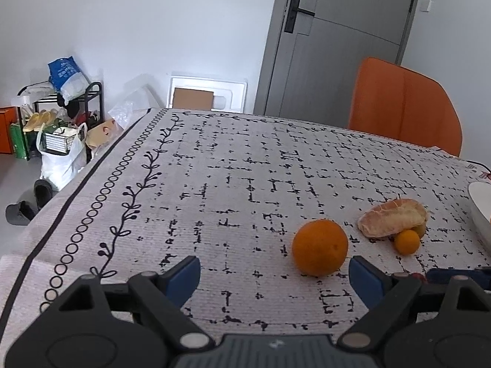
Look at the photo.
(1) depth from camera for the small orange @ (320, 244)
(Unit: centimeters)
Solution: About 18cm from the camera.
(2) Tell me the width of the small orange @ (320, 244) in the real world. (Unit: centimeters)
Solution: My estimate is 4cm.
